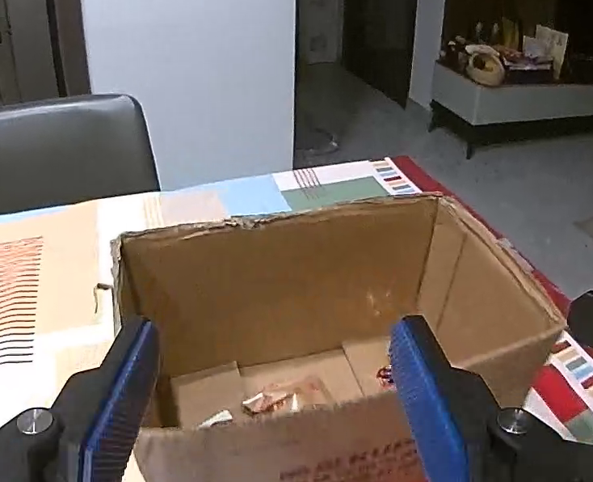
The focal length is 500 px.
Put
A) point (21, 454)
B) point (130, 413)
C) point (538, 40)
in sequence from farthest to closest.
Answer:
point (538, 40) > point (130, 413) > point (21, 454)

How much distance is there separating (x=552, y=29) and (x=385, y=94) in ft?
3.794

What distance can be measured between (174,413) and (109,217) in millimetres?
308

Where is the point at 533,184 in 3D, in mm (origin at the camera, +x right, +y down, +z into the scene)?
(1129, -248, 2165)

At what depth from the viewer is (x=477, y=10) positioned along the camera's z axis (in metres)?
2.293

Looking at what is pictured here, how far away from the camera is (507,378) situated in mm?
246

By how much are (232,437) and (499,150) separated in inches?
100.90

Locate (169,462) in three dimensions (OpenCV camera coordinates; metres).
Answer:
(-0.055, 0.100, 0.201)

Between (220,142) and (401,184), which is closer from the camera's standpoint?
(401,184)

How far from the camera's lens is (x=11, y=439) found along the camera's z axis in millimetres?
69

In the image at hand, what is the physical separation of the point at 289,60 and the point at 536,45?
1696 mm

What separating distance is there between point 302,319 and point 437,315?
0.350ft

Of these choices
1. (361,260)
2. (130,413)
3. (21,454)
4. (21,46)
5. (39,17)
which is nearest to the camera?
(21,454)

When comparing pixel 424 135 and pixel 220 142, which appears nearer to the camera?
pixel 220 142

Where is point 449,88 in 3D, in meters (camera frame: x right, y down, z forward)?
(0.779, -0.754, 2.342)

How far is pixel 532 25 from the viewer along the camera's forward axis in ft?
7.882

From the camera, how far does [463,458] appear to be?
0.236 feet

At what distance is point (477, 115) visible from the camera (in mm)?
2201

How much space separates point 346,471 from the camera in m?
0.257

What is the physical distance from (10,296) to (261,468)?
1.205 ft

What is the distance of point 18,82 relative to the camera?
135.2cm

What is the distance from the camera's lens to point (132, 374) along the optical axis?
0.096 m
